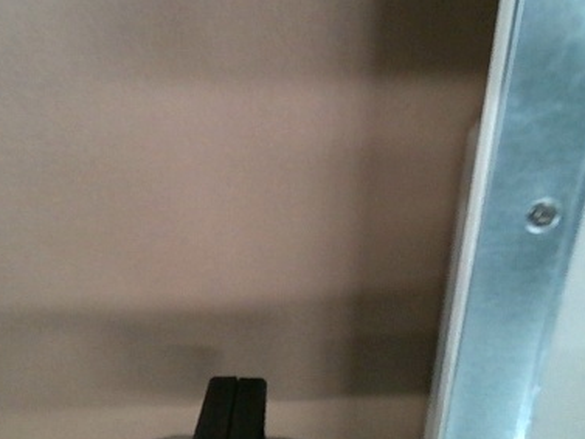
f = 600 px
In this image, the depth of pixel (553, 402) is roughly 5.7 inches.
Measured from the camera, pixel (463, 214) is 5.5 inches away.
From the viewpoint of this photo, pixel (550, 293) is 5.0 inches away.
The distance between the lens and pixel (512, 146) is 4.5 inches.
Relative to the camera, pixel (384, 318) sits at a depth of 6.7 inches.
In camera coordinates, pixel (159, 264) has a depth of 6.2 inches.
